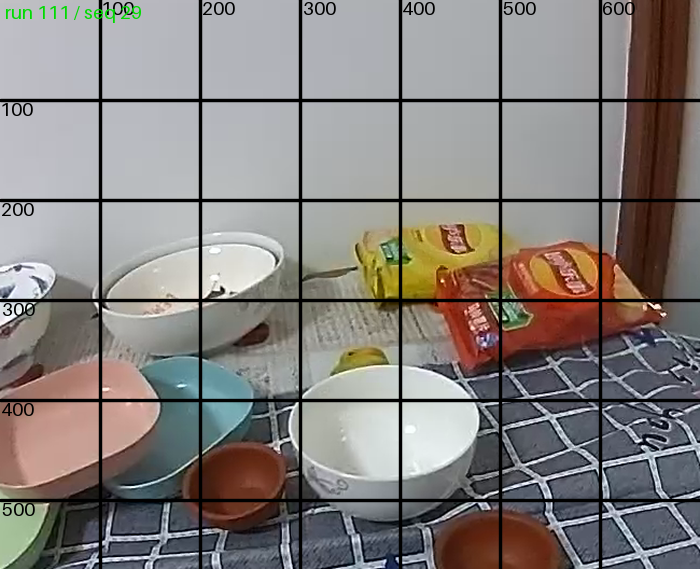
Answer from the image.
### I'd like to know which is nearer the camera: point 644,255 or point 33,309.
point 33,309

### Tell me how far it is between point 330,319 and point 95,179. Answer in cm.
31

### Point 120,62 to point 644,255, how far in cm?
66

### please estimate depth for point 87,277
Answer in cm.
74

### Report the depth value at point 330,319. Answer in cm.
67

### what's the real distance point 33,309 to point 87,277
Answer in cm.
15

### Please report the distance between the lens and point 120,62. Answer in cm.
67

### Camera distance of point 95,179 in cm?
71

